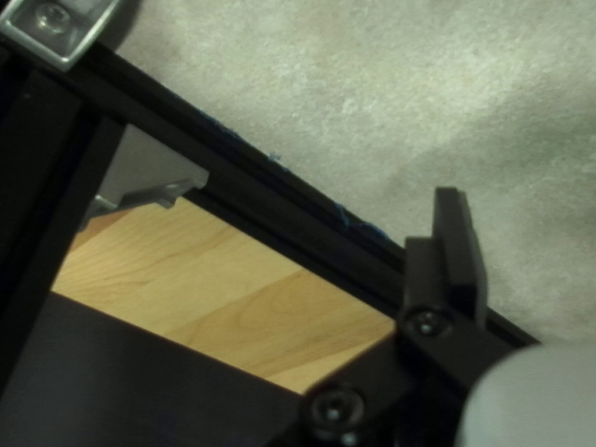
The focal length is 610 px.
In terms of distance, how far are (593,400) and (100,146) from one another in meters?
0.142

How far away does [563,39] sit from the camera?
0.161 m

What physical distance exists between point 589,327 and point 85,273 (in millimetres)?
239

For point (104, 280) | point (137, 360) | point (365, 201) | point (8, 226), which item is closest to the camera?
point (8, 226)

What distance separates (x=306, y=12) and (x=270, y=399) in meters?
0.508

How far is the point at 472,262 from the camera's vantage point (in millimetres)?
115

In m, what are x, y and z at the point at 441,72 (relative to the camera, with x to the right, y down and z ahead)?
(0.042, -0.044, 0.176)

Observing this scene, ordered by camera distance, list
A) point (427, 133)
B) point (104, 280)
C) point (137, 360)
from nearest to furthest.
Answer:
point (427, 133) < point (104, 280) < point (137, 360)

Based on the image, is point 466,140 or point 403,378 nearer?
point 403,378

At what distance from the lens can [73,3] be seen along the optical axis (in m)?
0.166

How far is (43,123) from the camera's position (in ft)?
0.542

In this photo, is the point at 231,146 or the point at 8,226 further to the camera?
the point at 231,146

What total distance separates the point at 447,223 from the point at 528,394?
5.8 cm

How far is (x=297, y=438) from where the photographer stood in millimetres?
97

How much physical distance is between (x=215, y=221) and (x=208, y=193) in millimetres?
53

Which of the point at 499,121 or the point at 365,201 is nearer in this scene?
the point at 499,121

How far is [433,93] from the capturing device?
0.183 metres

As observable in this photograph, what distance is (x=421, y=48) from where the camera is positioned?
171 millimetres

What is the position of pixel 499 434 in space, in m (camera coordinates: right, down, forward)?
(0.023, 0.024, 0.070)

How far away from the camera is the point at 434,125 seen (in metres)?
0.194

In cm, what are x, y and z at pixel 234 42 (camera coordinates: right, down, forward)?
(-1.8, -5.2, 17.9)

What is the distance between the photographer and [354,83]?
0.185 metres

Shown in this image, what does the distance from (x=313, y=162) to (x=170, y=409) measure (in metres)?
0.406
